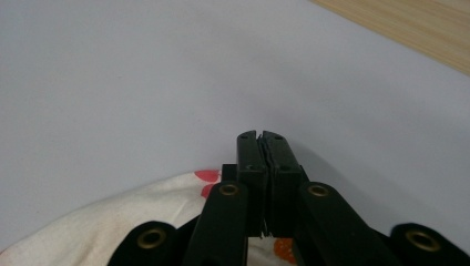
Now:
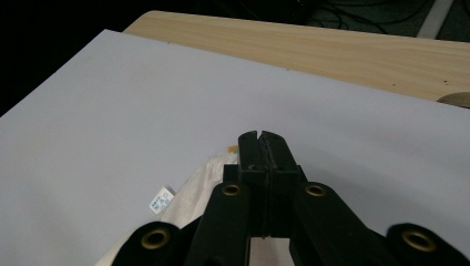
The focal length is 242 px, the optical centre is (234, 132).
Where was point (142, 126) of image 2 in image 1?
[207, 154]
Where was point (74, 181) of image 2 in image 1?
[52, 255]
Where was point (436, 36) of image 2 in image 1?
out of view
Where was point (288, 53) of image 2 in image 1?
out of view
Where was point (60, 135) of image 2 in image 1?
[16, 118]
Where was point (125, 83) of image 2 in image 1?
[158, 36]
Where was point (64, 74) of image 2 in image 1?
out of view
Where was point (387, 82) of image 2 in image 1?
out of view
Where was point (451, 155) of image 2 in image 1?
out of view
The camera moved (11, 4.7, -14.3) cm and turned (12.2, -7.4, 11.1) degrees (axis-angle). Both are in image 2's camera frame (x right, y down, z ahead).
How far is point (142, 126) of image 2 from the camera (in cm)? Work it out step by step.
In image 1: (207, 154)
Lens distortion: small
Corrected for the turn = (207, 154) rotated by (-12.2, 7.4, -11.1) degrees = (248, 209)
Parallax in x = 248 - 142 = 106 px
Pixels from centre = 248 - 234 = 14 px
Depth = (focal length × move right - pixels from centre × move ahead) / parallax = (242 × 11 - 14 × (-14.3)) / 106 = (2662 - (-200.2)) / 106 = 2862.2 / 106 = 27.0 cm
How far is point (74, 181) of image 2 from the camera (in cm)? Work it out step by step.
In image 1: (52, 255)
Lens distortion: small
Corrected for the turn = (52, 255) rotated by (-12.2, 7.4, -11.1) degrees = (106, 348)
Parallax in y = 348 - 181 = 167 px
Pixels from centre = 348 - 132 = 216 px
Depth = (focal length × move down - pixels from centre × move ahead) / parallax = (242 × 4.7 - 216 × (-14.3)) / 167 = (1137.4 - (-3088.8)) / 167 = 4226.2 / 167 = 25.3 cm
